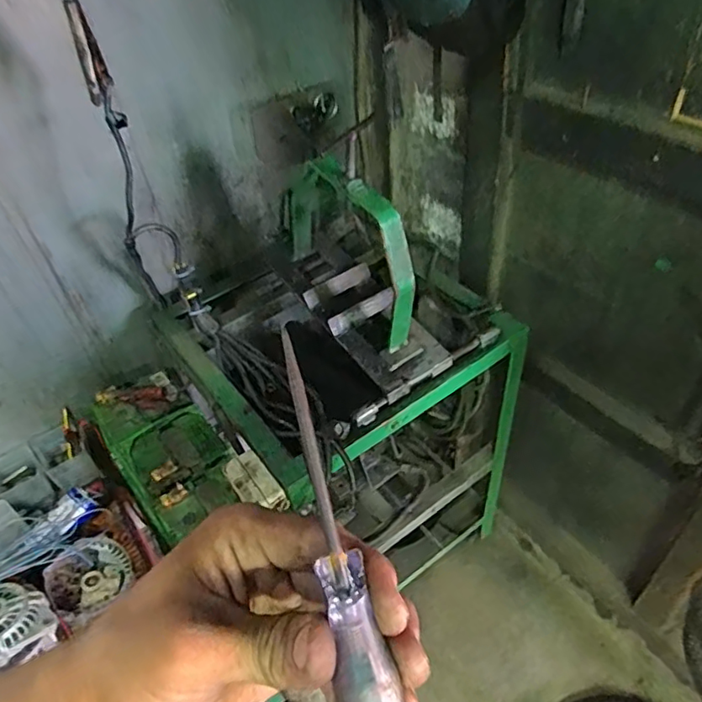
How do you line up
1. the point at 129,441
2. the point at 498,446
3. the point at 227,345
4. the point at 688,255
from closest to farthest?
the point at 688,255 < the point at 227,345 < the point at 129,441 < the point at 498,446

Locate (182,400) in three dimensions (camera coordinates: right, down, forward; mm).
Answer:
(-356, 105, 1164)

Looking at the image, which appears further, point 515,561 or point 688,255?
point 515,561

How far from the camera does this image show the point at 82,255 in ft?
3.473

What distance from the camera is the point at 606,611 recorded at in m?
1.399

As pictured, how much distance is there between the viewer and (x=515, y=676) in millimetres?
1308

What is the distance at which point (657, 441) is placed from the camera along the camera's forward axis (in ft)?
3.301

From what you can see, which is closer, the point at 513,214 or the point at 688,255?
the point at 688,255

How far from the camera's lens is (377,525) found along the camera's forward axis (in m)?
1.179

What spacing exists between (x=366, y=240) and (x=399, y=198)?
205 mm

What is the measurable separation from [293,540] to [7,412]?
3.748 ft

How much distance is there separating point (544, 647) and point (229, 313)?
3.621 feet

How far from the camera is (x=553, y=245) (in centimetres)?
102.8

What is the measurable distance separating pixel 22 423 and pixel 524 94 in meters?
1.147

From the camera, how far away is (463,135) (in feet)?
3.589

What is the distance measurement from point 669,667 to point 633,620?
12.1cm

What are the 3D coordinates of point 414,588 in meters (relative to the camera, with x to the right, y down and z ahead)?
(0.168, 0.632, 1.454)

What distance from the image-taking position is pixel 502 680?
130.5 cm

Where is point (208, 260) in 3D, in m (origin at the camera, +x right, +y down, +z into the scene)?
(-0.321, -0.203, 1.244)

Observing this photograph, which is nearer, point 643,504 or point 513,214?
point 513,214

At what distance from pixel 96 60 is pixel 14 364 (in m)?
0.635

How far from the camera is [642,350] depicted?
3.235 feet

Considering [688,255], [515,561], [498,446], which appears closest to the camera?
[688,255]
